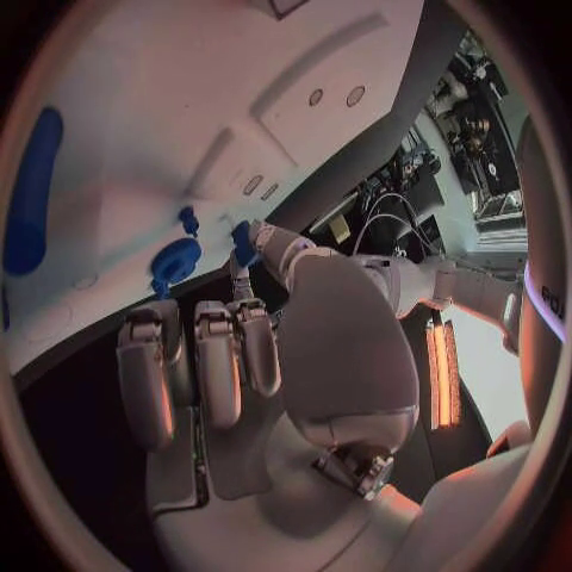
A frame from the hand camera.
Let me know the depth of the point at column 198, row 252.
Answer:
It's 16.8 cm away.
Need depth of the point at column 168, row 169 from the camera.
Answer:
Its depth is about 7.4 cm.
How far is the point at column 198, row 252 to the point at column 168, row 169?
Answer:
It's about 10.1 cm.
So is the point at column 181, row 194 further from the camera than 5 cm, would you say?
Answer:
Yes
